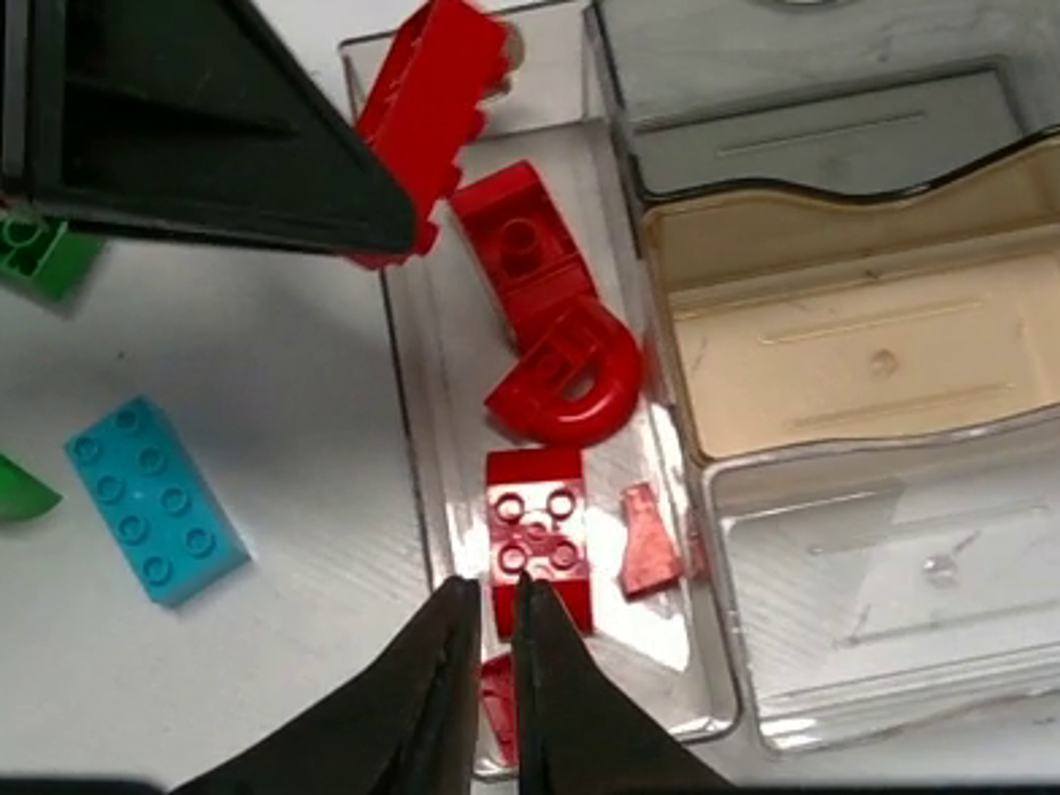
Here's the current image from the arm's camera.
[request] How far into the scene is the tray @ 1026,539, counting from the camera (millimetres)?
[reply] Its depth is about 345 mm.
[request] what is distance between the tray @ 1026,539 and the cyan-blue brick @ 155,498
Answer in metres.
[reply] 0.284 m
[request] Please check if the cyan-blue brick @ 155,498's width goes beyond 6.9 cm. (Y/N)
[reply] N
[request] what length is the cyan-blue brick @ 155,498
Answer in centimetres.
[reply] 6.7 cm or so.
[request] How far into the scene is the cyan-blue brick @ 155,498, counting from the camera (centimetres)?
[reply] Close to 34.3 cm.
